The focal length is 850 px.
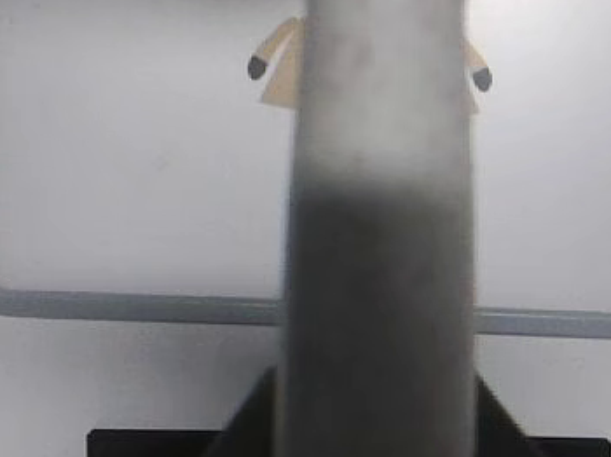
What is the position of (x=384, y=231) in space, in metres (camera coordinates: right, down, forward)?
(0.006, 0.000, 0.061)

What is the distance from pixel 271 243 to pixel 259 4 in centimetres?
6.7

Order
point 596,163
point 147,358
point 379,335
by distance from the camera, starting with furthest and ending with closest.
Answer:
1. point 147,358
2. point 596,163
3. point 379,335

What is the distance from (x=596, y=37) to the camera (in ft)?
0.769

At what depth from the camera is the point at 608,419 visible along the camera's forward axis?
0.253 m

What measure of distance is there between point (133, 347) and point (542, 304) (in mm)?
123

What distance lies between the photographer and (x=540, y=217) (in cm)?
24.2

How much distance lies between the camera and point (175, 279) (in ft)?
0.832

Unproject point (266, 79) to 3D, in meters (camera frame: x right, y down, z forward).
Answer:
(-0.011, -0.042, 0.243)

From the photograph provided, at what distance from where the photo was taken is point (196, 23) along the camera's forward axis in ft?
0.798

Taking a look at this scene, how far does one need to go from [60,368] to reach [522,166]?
0.494ft

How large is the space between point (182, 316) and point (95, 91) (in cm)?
6.9

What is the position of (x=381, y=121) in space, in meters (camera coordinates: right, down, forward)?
(0.005, -0.008, 0.061)

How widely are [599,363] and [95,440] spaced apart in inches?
6.08

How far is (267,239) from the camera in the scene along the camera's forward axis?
0.250m

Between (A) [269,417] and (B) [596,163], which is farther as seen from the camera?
(B) [596,163]

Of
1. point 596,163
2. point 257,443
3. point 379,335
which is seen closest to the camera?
point 379,335

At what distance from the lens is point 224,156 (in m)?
0.247

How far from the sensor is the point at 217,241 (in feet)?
0.823

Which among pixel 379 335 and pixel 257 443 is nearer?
pixel 379 335

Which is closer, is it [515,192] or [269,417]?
[269,417]

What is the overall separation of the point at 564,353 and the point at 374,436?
20.3 centimetres

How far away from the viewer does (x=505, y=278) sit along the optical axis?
24.5 cm
